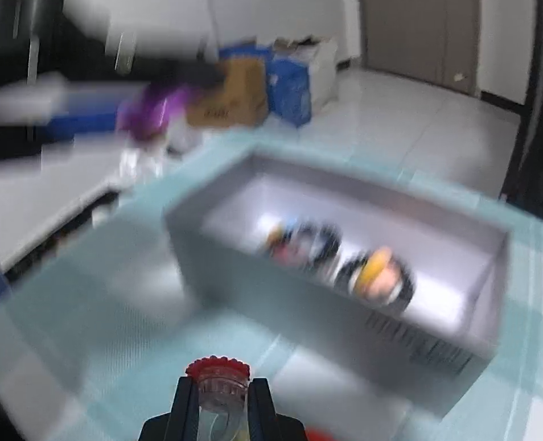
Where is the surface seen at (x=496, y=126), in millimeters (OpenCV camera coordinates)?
(1263, -599, 1643)

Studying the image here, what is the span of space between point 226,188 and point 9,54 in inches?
7.23

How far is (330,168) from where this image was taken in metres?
0.234

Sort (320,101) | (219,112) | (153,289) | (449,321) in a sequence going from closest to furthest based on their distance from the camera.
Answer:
(449,321)
(153,289)
(219,112)
(320,101)

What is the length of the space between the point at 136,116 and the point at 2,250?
3.351ft

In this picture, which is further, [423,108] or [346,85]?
[346,85]

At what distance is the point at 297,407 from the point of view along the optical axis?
0.156m

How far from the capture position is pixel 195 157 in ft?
1.250

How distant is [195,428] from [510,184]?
1.174m

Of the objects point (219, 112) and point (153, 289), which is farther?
point (219, 112)

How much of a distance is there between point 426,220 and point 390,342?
0.315 feet

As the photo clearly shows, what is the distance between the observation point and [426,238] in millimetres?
215

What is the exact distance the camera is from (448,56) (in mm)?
1991

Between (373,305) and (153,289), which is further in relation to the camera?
(153,289)

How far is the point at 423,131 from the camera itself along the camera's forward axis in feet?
4.864

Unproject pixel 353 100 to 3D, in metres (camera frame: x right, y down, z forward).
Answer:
(0.451, -0.666, 1.810)

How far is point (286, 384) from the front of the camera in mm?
167

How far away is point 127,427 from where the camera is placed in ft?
0.475

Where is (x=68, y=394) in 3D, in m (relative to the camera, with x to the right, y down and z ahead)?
(-0.116, 0.096, 0.158)

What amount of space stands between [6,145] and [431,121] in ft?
5.906

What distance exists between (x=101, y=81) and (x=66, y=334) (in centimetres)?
17.9

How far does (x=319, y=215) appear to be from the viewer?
0.258 meters

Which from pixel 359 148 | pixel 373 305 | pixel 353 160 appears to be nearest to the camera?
pixel 373 305
